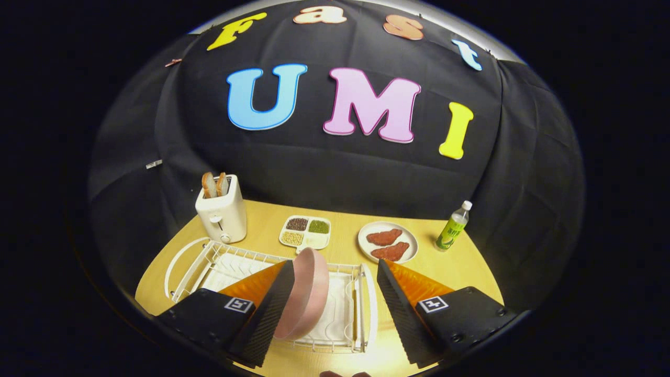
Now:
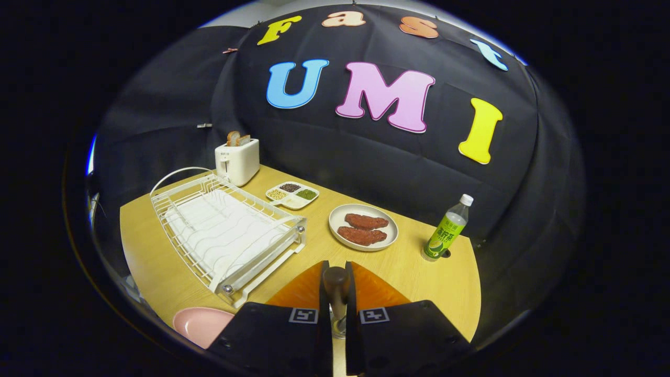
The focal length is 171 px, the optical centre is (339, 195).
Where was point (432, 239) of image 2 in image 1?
[443, 236]
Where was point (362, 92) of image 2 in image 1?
[351, 105]
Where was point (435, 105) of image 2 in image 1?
[420, 113]
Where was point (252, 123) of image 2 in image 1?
[216, 149]
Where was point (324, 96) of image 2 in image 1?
[304, 110]
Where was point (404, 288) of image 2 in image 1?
[442, 279]
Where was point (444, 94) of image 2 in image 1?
[427, 101]
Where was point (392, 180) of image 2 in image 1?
[386, 189]
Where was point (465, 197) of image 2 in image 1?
[465, 203]
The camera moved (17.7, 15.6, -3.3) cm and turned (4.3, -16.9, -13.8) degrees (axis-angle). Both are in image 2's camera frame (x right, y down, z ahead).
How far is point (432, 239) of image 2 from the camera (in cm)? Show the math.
Same point in image 1: (443, 236)
Lens distortion: too large to triangulate
Estimated depth ≈ 37.3 cm
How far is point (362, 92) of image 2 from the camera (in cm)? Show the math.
Same point in image 1: (351, 105)
Lens distortion: too large to triangulate
Estimated depth ≈ 51.5 cm
